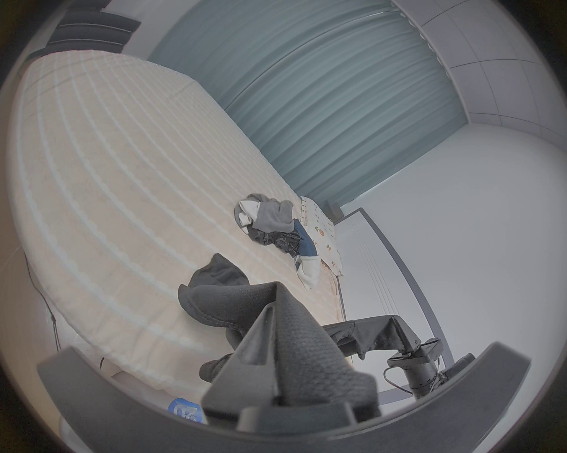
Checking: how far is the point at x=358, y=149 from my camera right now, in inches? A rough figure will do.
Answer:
Its depth is about 56 in.
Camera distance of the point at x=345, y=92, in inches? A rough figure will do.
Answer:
45 in or so.
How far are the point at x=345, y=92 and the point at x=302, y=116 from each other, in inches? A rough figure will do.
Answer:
About 20 in.
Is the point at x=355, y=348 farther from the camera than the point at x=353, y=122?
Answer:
nope
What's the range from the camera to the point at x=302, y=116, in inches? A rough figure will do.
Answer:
53 in, roughly.
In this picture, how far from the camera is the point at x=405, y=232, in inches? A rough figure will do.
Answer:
I'd say 35 in.
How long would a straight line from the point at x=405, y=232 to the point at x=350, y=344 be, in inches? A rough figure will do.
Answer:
Around 40 in, point to point.
